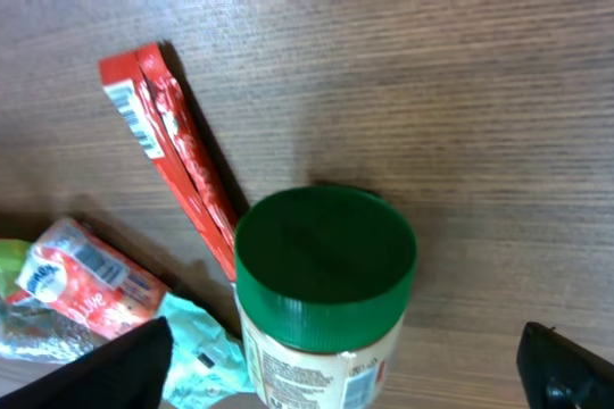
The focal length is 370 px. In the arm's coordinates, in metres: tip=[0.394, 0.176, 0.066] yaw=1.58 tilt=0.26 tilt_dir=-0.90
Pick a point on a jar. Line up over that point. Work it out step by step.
Jar: pixel (326, 242)
Going straight down, the gripper lands at: (368, 240)
Gap right in the image ≈ -0.015 m
Gap up in the image ≈ -0.002 m
Image right, in the arm's axes = (cos(yaw), sin(yaw)) = (cos(1.58), sin(1.58)) = (-0.009, 1.000)
Image up, in the arm's axes = (-sin(yaw), cos(yaw)) = (-1.000, -0.009)
Move = gap right · image right + gap up · image up = -0.015 · (-0.009, 1.000) + (-0.002) · (-1.000, -0.009) = (0.002, -0.015) m
New position = tip + move = (0.394, 0.176) + (0.002, -0.015) = (0.396, 0.161) m
Length of the move = √(0.002² + (-0.015)²) = 0.015 m
Lined up before moving (within 0.02 m)? 0.015 < 0.02, so yes
